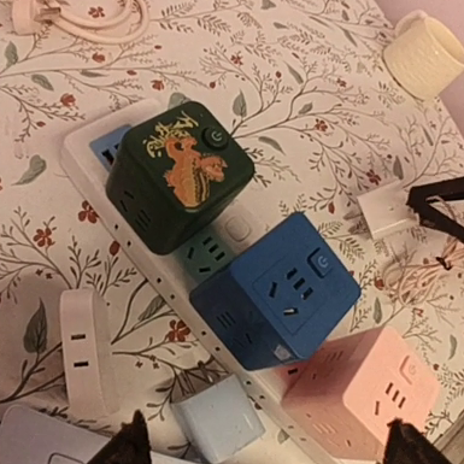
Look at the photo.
Query: Scanning the gripper left-to-right across the camera view, does it line up with the white adapter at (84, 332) before or after crossing where it is now?
Result: before
Query: Starting at the pink cube at (365, 380) and applying the offset to the white adapter twice, on which side of the white adapter do you land, right or left?
Result: left
Query: Gripper shoves the pink cube at (365, 380) sideways, camera view: which way does it go, right or left?
Result: right
